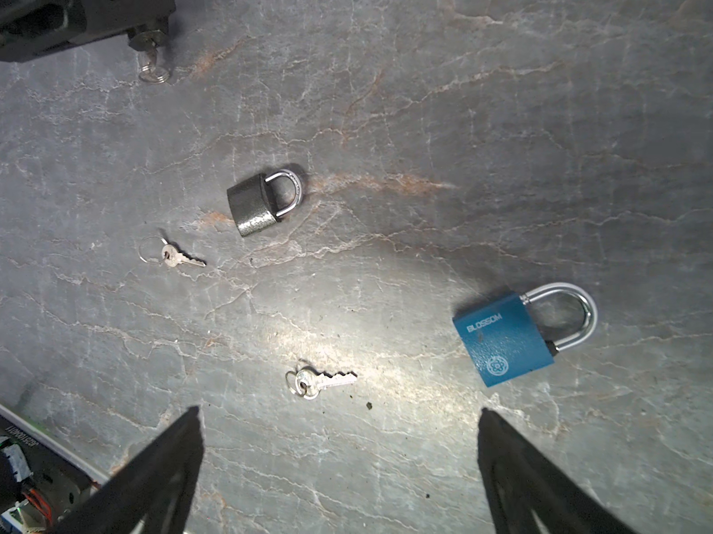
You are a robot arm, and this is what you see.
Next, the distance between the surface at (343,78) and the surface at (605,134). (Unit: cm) 13.8cm
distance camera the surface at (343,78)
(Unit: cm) 17.6cm
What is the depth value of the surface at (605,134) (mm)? 149mm
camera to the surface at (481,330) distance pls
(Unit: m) 0.160m
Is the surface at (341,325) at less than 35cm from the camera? yes
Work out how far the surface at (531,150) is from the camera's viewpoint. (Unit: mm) 157mm
